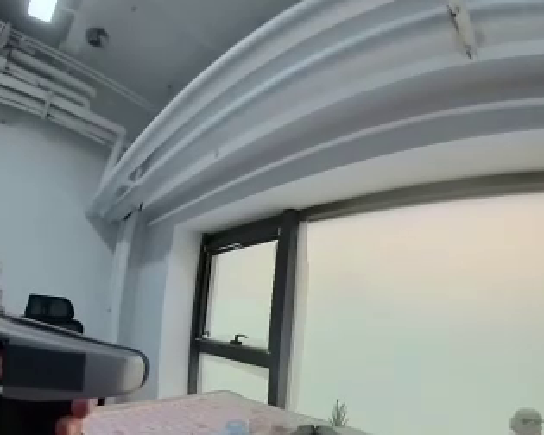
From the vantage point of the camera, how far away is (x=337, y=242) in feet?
4.639

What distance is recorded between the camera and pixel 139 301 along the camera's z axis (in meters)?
2.202

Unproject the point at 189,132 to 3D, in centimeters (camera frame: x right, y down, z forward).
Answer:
(-45.5, -47.8, 148.4)

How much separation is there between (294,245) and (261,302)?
1.419 feet

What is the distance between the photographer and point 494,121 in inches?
29.36

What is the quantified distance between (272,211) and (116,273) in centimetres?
161.4

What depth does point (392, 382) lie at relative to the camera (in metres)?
0.906

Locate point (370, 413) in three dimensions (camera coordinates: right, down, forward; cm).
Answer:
(43.8, 88.4, 90.4)

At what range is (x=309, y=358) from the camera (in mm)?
1251

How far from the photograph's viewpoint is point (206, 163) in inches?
62.99

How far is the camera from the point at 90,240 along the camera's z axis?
237.0 cm

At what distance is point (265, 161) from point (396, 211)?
0.759 metres

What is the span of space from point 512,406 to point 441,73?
1.312 metres

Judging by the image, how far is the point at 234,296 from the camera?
182.6 cm

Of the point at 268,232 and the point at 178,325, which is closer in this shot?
the point at 268,232

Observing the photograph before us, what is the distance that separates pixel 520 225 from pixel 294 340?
127.5 centimetres

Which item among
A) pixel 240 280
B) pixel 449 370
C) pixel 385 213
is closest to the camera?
pixel 449 370

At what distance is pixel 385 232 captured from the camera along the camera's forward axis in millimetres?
1238

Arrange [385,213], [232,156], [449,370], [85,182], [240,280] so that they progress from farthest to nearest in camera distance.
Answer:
[85,182] > [240,280] > [232,156] > [385,213] > [449,370]

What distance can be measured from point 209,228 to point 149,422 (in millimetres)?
1546

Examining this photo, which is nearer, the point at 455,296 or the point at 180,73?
the point at 455,296

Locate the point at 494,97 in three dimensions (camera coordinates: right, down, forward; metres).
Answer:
(0.786, -0.514, 0.779)

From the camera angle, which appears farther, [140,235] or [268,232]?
[140,235]
